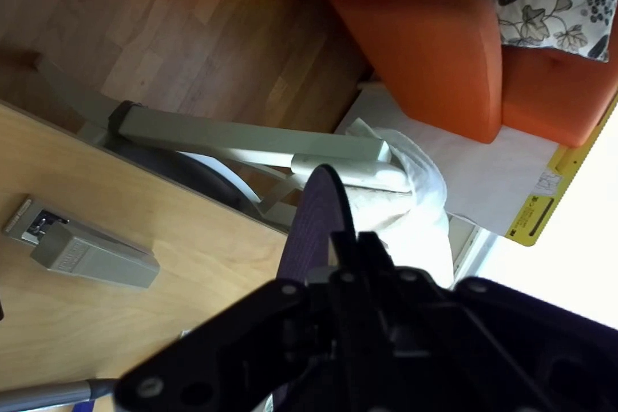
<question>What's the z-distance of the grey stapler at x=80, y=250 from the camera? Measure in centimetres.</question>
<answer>About 34.5 centimetres</answer>
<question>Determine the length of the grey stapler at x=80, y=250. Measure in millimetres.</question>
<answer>About 139 millimetres</answer>
